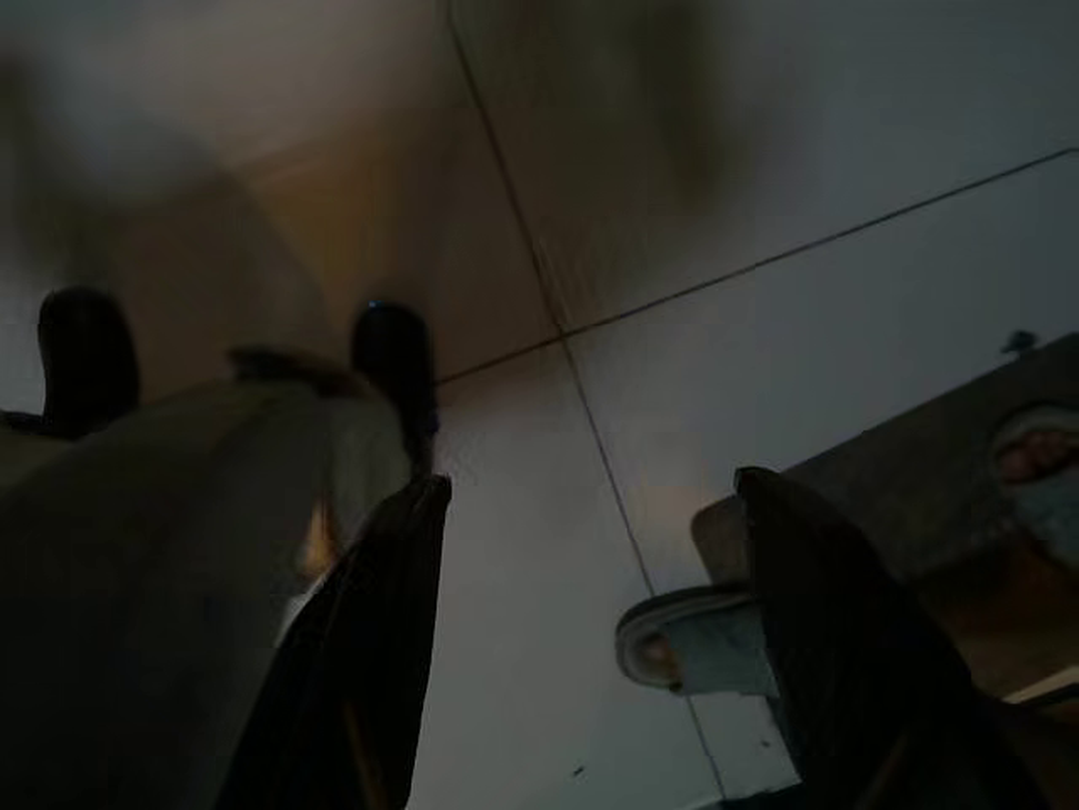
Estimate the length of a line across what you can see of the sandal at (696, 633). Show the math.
True span ≈ 10.7 cm
Edges: (696, 588), (696, 696)
Apparent span = 696 − 588 = 108 px
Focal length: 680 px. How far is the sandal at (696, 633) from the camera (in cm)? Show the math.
Distance from the camera = focal length × true span / apparent span = 680 × 10.7 / 108 = 67.4 cm
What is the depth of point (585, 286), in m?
0.623
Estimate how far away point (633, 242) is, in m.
0.619
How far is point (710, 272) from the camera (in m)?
0.633
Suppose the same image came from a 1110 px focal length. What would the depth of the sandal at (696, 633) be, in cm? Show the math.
Distance from the camera = focal length × true span / apparent span = 1110 × 10.7 / 108 = 110.0 cm
